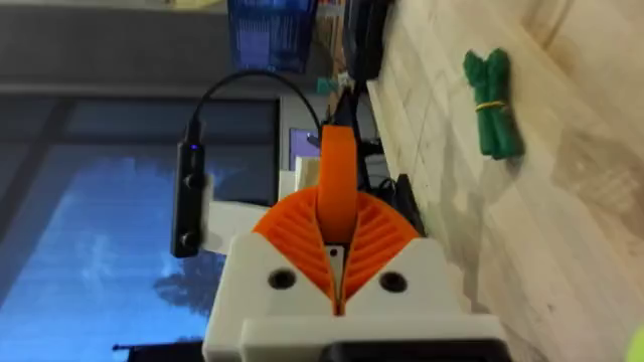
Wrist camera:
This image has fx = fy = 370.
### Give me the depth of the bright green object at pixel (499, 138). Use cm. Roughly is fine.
31

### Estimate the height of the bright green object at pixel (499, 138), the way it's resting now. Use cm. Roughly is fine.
3

